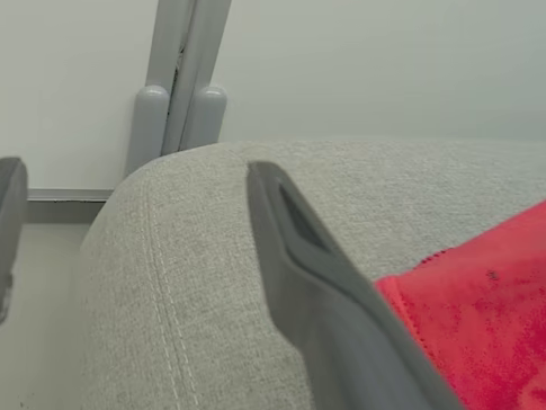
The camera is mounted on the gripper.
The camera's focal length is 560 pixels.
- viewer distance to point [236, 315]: 27 cm
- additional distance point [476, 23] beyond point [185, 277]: 40 cm
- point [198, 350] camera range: 26 cm
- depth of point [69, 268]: 66 cm
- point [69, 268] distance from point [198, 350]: 46 cm
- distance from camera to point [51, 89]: 56 cm
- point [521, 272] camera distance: 20 cm
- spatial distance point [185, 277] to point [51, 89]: 37 cm
